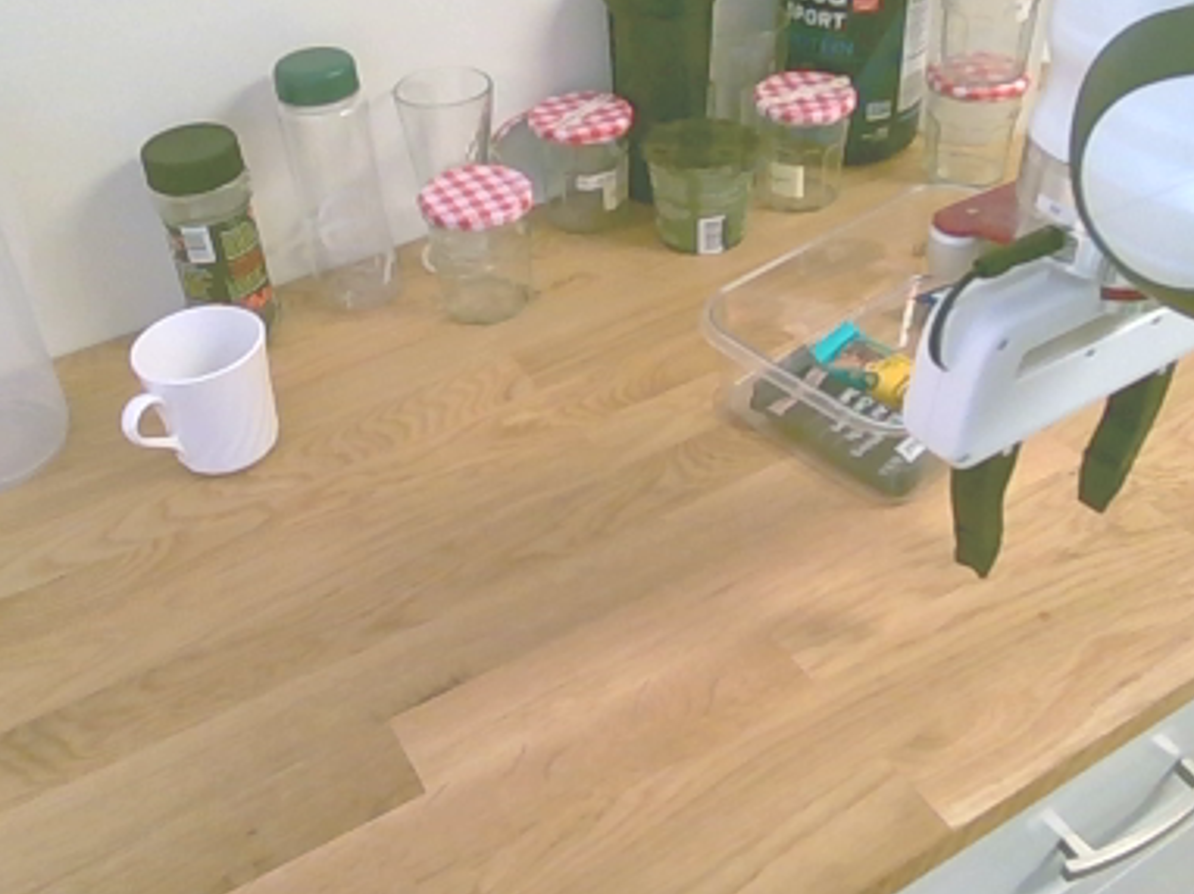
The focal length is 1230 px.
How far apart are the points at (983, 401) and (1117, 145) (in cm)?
15.6
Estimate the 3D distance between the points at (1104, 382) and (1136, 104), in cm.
21.9
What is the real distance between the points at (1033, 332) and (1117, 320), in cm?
6.4
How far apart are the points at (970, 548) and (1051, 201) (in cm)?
19.0
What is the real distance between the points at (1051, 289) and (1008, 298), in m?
0.02
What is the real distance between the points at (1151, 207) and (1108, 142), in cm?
2.5
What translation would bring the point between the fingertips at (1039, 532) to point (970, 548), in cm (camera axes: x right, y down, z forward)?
-4.4, 0.4, -2.6
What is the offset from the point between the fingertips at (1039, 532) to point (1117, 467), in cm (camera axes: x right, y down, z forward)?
3.7, -3.4, -0.7
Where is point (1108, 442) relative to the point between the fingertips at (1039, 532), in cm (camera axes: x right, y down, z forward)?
3.2, -4.7, -0.7
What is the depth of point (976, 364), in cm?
49.7
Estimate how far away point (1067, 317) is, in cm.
51.1
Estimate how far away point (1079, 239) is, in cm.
49.8
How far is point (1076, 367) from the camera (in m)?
0.54
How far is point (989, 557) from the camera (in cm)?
59.7
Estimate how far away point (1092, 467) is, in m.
0.64
